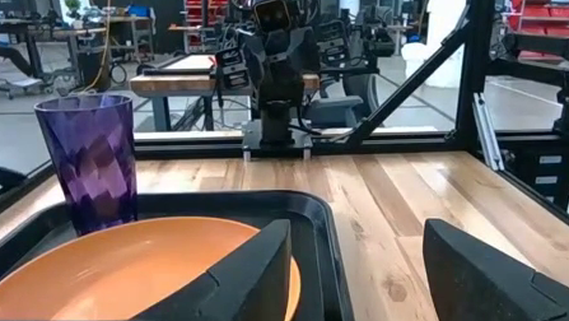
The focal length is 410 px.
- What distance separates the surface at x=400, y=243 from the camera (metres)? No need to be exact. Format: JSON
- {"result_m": 0.46}
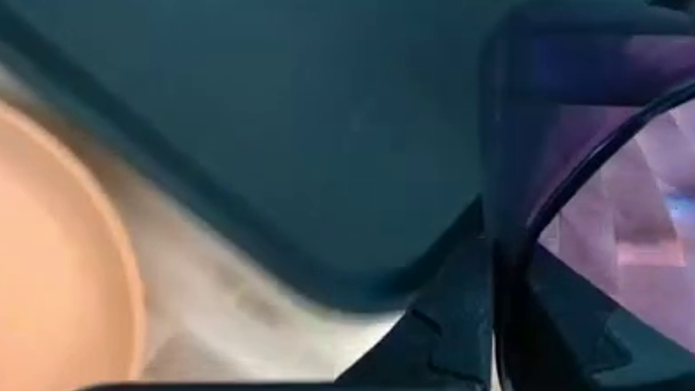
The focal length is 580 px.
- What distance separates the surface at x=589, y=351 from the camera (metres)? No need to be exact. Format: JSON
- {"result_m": 0.06}
